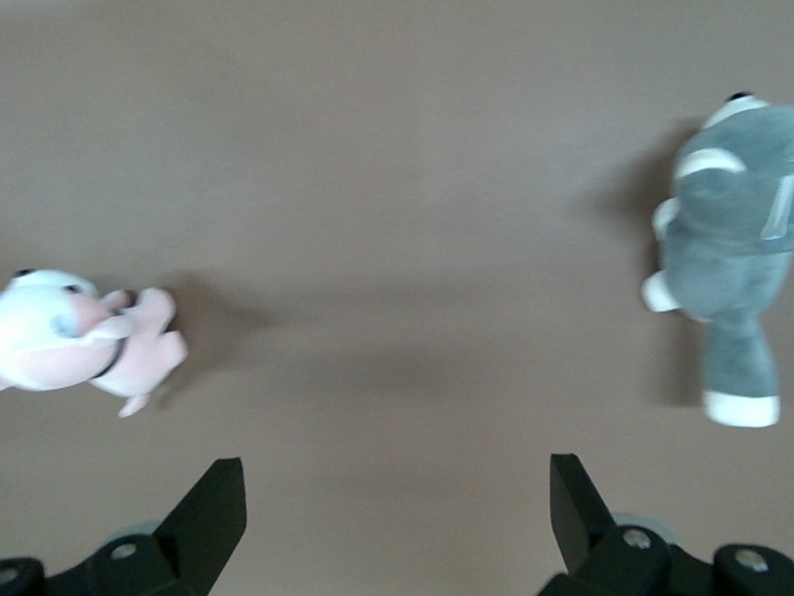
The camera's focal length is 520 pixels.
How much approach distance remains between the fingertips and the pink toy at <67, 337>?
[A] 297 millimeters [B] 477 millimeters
[A] 297 millimeters
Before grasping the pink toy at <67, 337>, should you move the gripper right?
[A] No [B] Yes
[A] No
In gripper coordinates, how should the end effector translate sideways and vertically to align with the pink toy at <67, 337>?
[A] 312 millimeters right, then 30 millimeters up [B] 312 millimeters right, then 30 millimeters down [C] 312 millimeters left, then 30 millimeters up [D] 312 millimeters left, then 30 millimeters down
[D] 312 millimeters left, then 30 millimeters down
